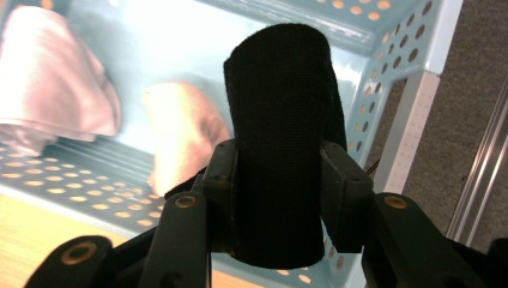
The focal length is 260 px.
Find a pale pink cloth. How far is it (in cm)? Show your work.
Pixel: (59, 99)
Endpoints: (59, 16), (59, 136)
Size in pixels = 136 - 16 = 120 px
True size: about 8.5 cm
Depth = focal length * true size / size in pixels = 260 * 8.5 / 120 = 18.4 cm
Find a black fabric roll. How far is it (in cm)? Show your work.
Pixel: (279, 75)
Endpoints: (281, 24), (291, 267)
Size in pixels = sqrt((291 - 281)^2 + (267 - 24)^2) = 243 px
True size: about 8.3 cm
Depth = focal length * true size / size in pixels = 260 * 8.3 / 243 = 8.9 cm
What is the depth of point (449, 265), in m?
0.050
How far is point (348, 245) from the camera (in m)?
0.076
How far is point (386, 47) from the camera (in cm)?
20.3
